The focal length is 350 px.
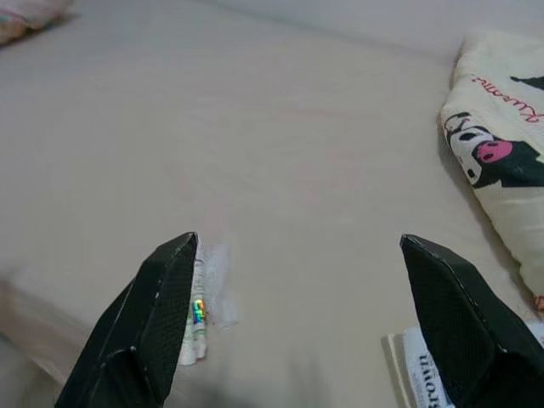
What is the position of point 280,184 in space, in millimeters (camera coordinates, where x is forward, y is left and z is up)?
(506, -12, 20)

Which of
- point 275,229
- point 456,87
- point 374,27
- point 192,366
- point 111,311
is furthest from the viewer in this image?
point 374,27

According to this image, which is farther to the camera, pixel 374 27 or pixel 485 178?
pixel 374 27

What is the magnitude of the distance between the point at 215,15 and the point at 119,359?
103.1 centimetres

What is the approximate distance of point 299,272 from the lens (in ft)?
1.315

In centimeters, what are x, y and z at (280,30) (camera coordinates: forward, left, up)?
(90.2, -1.9, 43.9)

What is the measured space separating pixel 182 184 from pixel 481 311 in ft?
1.504

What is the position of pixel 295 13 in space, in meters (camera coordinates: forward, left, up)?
(0.914, -0.060, 0.490)

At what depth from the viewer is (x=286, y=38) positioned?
2.854ft

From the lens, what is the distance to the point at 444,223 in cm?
46.7

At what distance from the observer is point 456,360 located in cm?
7.8

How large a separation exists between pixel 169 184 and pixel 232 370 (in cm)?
26.9

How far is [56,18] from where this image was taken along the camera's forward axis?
879 millimetres

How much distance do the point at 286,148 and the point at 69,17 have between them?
0.739 metres

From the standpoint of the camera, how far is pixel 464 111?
0.562m

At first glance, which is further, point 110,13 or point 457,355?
point 110,13

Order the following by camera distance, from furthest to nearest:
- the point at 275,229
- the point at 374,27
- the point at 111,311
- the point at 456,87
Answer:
the point at 374,27, the point at 456,87, the point at 275,229, the point at 111,311

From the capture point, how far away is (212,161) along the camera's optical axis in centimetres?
53.2

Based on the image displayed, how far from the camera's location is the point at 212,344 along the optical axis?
0.341 metres

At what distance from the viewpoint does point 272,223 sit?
0.453 m

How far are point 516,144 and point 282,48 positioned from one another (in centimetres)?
57.0

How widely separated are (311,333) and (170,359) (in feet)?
0.976

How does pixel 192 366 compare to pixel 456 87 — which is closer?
pixel 192 366
